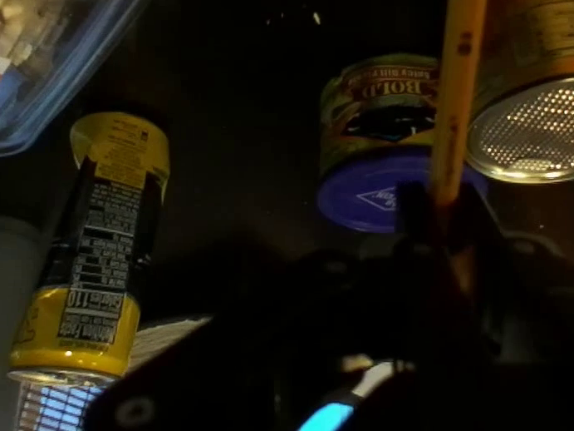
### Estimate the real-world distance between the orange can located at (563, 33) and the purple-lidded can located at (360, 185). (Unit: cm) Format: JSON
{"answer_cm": 11.5}

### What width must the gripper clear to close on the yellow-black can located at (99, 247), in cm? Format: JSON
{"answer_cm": 4.6}

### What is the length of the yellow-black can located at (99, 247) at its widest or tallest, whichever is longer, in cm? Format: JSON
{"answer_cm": 14.3}

